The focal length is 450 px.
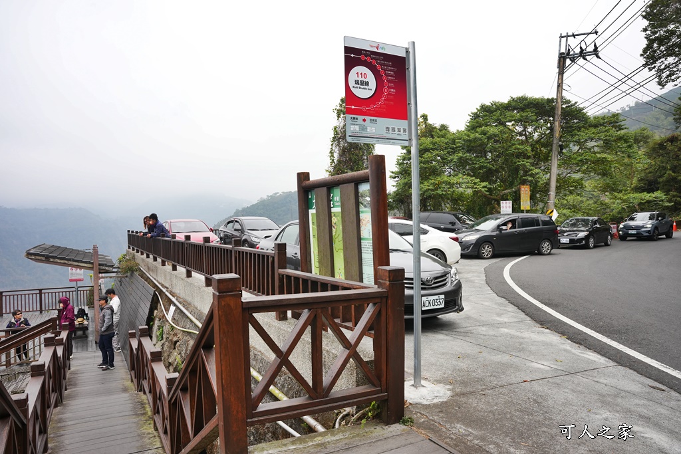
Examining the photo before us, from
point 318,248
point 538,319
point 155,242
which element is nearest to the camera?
point 318,248

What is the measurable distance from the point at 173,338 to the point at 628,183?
130ft

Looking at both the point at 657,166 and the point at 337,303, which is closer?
the point at 337,303

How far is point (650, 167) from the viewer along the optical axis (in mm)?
34656

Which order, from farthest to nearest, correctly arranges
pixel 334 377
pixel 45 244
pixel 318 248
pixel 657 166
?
pixel 657 166, pixel 45 244, pixel 318 248, pixel 334 377

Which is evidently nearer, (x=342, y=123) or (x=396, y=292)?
(x=396, y=292)

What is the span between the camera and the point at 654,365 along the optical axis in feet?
16.0

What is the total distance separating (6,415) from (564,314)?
24.8 feet

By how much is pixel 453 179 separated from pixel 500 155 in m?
3.92

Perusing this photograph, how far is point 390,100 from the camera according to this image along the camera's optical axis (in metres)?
3.88

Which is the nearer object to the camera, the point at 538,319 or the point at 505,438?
the point at 505,438

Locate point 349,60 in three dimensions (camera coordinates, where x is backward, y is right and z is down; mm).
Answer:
(-3652, 74, -1370)

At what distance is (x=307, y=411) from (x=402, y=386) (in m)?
0.77

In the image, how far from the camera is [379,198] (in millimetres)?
3896

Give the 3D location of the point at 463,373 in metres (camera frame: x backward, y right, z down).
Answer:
(-4.49, 1.24, 1.48)

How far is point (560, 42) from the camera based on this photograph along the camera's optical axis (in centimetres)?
2261

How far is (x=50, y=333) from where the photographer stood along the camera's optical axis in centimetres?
962

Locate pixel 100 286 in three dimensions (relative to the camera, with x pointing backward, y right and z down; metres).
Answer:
(-23.45, -12.63, 3.15)

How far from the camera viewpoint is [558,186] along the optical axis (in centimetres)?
2928

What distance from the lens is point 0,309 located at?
21.7 m

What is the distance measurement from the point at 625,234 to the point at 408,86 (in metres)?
24.9

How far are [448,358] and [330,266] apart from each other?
1.70 m

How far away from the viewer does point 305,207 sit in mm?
5207
